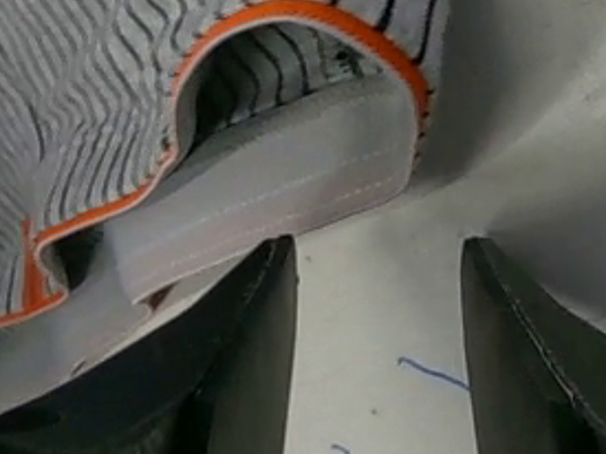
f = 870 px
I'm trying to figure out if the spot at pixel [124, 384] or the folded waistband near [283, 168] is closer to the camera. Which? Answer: the spot at pixel [124, 384]
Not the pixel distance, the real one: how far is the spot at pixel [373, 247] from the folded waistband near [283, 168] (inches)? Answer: 1 inch
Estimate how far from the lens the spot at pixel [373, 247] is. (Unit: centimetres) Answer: 17 centimetres
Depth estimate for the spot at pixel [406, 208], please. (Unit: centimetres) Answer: 16 centimetres
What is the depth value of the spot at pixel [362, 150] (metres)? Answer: 0.14 metres
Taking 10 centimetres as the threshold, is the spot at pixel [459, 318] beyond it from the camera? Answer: yep
